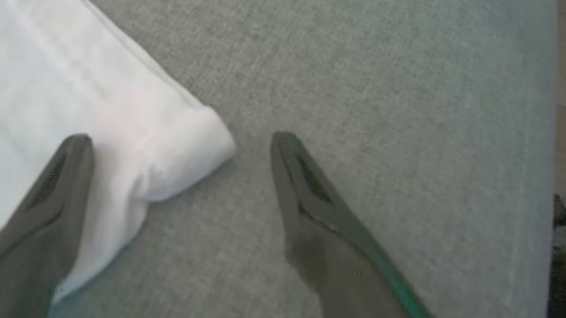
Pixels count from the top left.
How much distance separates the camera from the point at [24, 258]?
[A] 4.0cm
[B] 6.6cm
B

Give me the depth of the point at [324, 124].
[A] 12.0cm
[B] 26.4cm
A

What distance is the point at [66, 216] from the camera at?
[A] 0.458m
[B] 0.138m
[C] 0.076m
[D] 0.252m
C

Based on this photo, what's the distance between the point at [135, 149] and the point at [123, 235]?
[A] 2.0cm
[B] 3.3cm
A

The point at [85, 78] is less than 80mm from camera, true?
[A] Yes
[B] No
B

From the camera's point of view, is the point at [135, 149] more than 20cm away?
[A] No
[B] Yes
A

